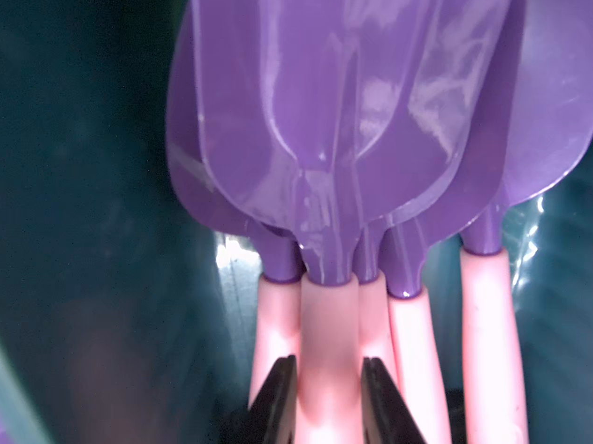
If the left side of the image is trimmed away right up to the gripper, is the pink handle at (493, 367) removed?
No

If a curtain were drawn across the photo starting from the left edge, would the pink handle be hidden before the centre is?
No

